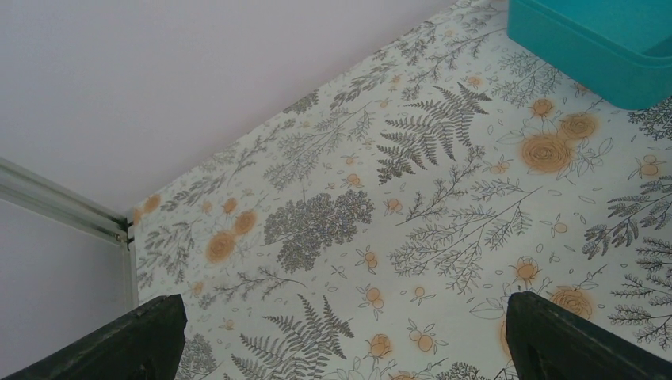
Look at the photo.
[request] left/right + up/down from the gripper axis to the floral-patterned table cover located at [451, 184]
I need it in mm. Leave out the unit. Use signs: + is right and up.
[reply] (110, -70)
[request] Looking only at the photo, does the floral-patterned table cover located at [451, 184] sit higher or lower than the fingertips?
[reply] higher
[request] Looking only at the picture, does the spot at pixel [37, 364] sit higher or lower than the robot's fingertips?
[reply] lower
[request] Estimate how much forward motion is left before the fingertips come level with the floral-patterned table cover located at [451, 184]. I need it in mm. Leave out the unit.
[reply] 245
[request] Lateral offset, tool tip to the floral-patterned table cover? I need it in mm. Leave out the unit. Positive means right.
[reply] 110
